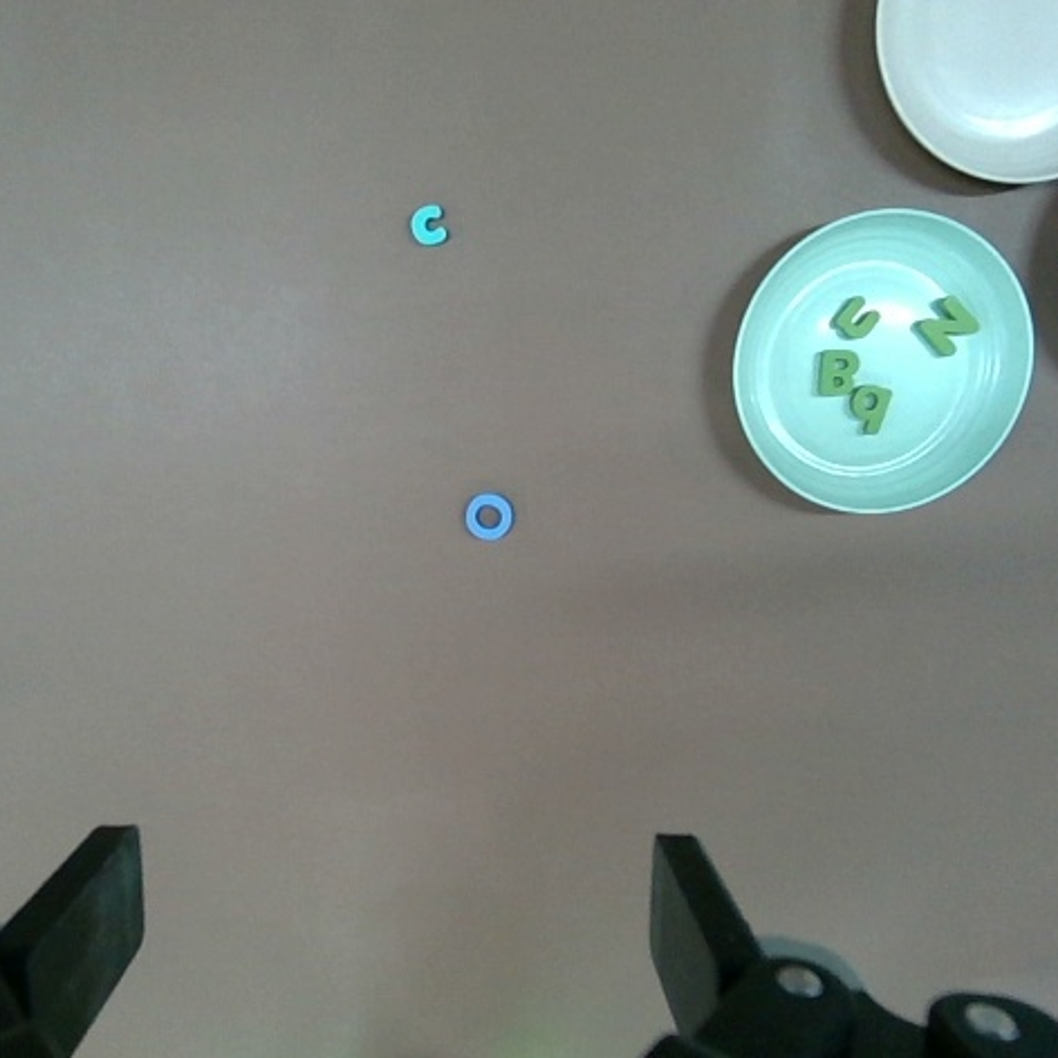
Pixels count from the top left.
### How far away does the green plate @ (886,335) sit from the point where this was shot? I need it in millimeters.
approx. 587mm

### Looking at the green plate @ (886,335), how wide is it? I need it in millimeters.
approx. 198mm

